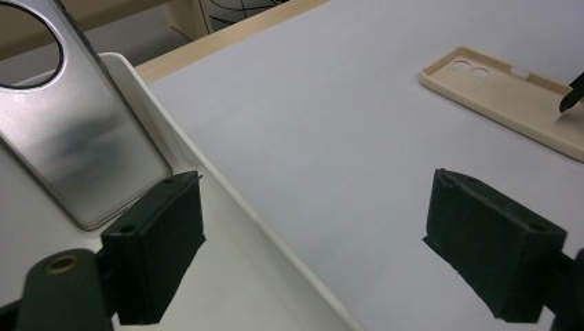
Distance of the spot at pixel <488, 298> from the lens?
7.5 centimetres

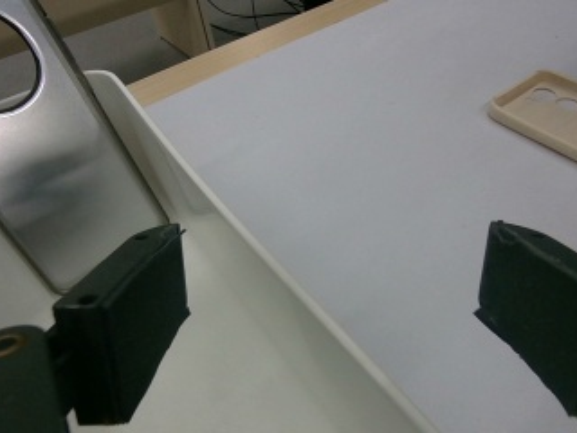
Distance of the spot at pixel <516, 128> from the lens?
30.1 centimetres

